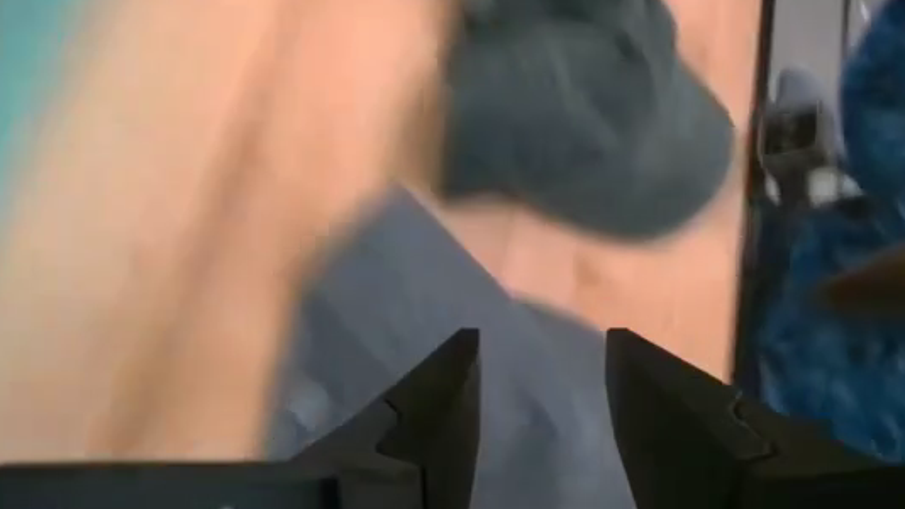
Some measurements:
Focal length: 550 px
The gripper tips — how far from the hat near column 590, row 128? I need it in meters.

Close to 0.214m.

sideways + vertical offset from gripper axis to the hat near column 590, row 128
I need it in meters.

Shift 0.041m to the right and 0.022m up.

